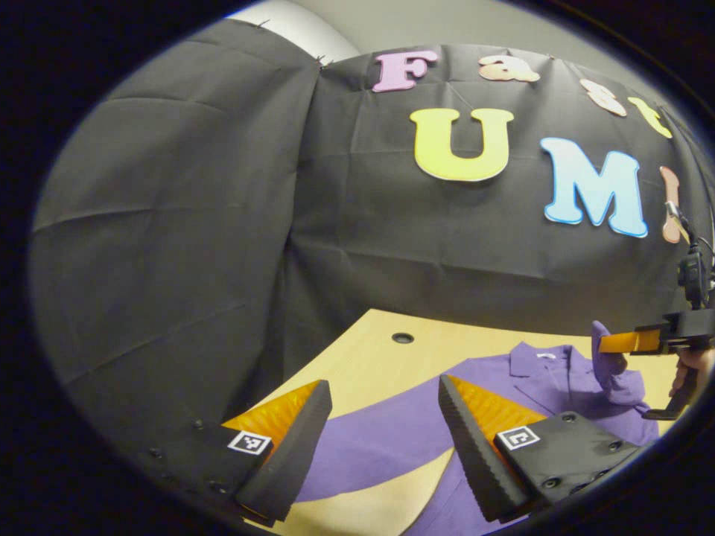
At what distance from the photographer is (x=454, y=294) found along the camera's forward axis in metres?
0.734

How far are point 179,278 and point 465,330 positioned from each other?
95.0cm

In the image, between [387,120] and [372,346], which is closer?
[372,346]

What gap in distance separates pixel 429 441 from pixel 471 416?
0.287 metres

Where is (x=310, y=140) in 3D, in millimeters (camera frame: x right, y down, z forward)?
(-245, -701, 990)

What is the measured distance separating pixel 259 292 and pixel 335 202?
1.785 ft

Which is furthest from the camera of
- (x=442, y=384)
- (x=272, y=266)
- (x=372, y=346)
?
(x=272, y=266)

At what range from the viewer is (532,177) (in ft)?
1.803

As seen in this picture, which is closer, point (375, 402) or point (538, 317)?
point (375, 402)

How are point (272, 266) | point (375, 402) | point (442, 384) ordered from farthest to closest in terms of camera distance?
1. point (272, 266)
2. point (375, 402)
3. point (442, 384)

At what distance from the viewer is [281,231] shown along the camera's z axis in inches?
41.38

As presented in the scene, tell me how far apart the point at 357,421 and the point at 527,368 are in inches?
16.31

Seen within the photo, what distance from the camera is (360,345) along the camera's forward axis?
57.5 cm

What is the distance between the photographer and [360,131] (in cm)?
85.9

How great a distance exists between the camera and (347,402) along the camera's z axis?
36.4 centimetres

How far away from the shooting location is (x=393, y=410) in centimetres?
34.1

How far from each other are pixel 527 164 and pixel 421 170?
1.220 feet

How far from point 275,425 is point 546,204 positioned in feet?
2.714

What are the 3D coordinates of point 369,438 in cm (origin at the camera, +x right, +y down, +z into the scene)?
(0.9, 29.5, 27.7)

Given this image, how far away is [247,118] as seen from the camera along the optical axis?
727mm

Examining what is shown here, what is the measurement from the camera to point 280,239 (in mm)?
1053

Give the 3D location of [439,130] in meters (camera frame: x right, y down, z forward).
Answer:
(0.284, -0.577, 0.699)

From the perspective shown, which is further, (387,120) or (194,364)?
(387,120)
